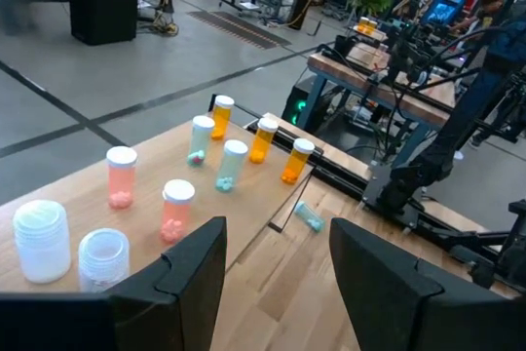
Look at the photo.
teleop here, will the white cap at (178,191) fit between the pads at 5 cm open?
Answer:
Yes.
How wide is the pink bottle at (122,157) from the gripper's point of view in cm? Tell me briefly.
Answer:
About 2 cm across.
depth from camera for the pink bottle at (122,157)
(in cm) Tell me briefly.
Answer:
About 29 cm from the camera.
How far is the white cap at (178,191) from me, looking through this camera in cm? Tell me briefly.
Answer:
About 27 cm.
Distance from the white cap at (178,191) to the pink bottle at (122,157) in cm? Tell me briefly.
Answer:
6 cm or so.
